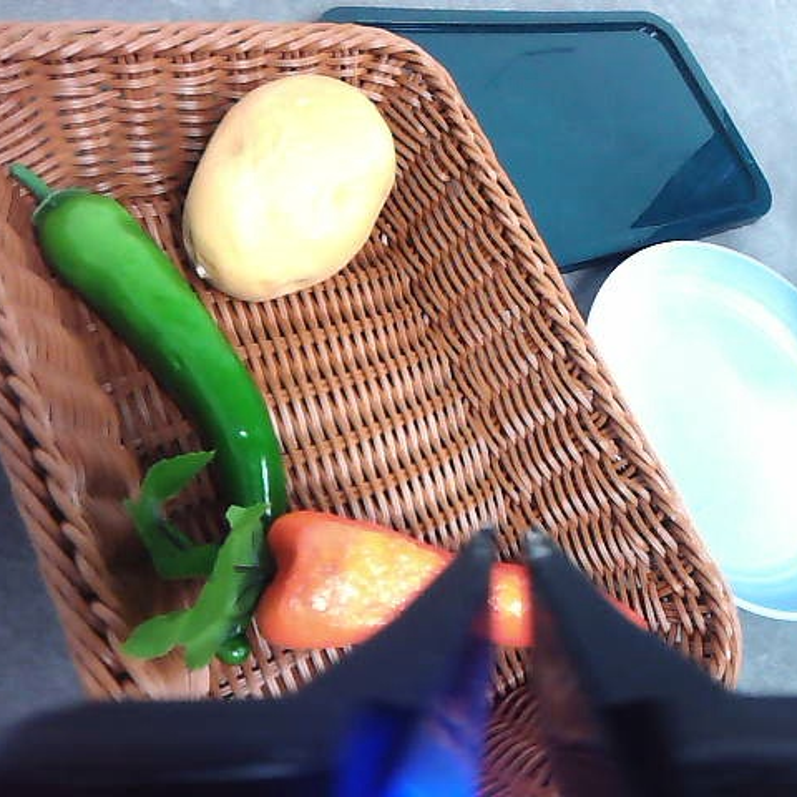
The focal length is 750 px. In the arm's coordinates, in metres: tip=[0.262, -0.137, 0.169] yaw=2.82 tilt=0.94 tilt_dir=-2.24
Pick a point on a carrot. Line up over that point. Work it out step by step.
Carrot: at (357, 581)
Where the gripper would land: (320, 679)
Error right in the picture ≈ -0.004 m
Error up in the picture ≈ 0.018 m
Picture right, in the arm's axes = (cos(yaw), sin(yaw)) = (cos(2.82), sin(2.82)) = (-0.949, 0.316)
Picture up, in the arm's axes = (-sin(yaw), cos(yaw)) = (-0.316, -0.949)
Move = error right × picture right + error up × picture up = -0.004 × (-0.949, 0.316) + 0.018 × (-0.316, -0.949) = (-0.002, -0.018) m
Goal = tip + move = (0.262, -0.137) + (-0.002, -0.018) = (0.260, -0.155) m
Length of the move = √((-0.002)² + (-0.018)²) = 0.018 m
Lined up before moving (within 0.02 m)? 0.018 < 0.02, so yes
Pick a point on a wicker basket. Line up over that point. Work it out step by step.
Wicker basket: at (467, 382)
Where the gripper would land: (320, 679)
Error right in the picture ≈ 0.046 m
Error up in the picture ≈ 0.120 m
Picture right, in the arm's axes = (cos(yaw), sin(yaw)) = (cos(2.82), sin(2.82)) = (-0.949, 0.316)
Picture up, in the arm's axes = (-sin(yaw), cos(yaw)) = (-0.316, -0.949)
Move = error right × picture right + error up × picture up = 0.046 × (-0.949, 0.316) + 0.120 × (-0.316, -0.949) = (-0.082, -0.099) m
Goal = tip + move = (0.262, -0.137) + (-0.082, -0.099) = (0.180, -0.236) m
Length of the move = √((-0.082)² + (-0.099)²) = 0.129 m
Lined up before moving (within 0.02 m)? 0.129 ≥ 0.02, so no
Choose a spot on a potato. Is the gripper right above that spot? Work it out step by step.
Potato: at (291, 186)
Where the gripper would land: (320, 679)
Error right in the picture ≈ -0.041 m
Error up in the picture ≈ 0.145 m
Picture right, in the arm's axes = (cos(yaw), sin(yaw)) = (cos(2.82), sin(2.82)) = (-0.949, 0.316)
Picture up, in the arm's axes = (-sin(yaw), cos(yaw)) = (-0.316, -0.949)
Move = error right × picture right + error up × picture up = -0.041 × (-0.949, 0.316) + 0.145 × (-0.316, -0.949) = (-0.007, -0.151) m
Goal = tip + move = (0.262, -0.137) + (-0.007, -0.151) = (0.255, -0.288) m
Length of the move = √((-0.007)² + (-0.151)²) = 0.151 m
Lined up (within 0.02 m)? 0.151 ≥ 0.02, so no
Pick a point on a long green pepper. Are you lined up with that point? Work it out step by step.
Long green pepper: at (158, 306)
Where the gripper would land: (320, 679)
Error right in the picture ≈ -0.073 m
Error up in the picture ≈ 0.104 m
Picture right, in the arm's axes = (cos(yaw), sin(yaw)) = (cos(2.82), sin(2.82)) = (-0.949, 0.316)
Picture up, in the arm's axes = (-sin(yaw), cos(yaw)) = (-0.316, -0.949)
Move = error right × picture right + error up × picture up = -0.073 × (-0.949, 0.316) + 0.104 × (-0.316, -0.949) = (0.036, -0.122) m
Goal = tip + move = (0.262, -0.137) + (0.036, -0.122) = (0.298, -0.259) m
Length of the move = √(0.036² + (-0.122)²) = 0.127 m
Lined up (within 0.02 m)? 0.127 ≥ 0.02, so no
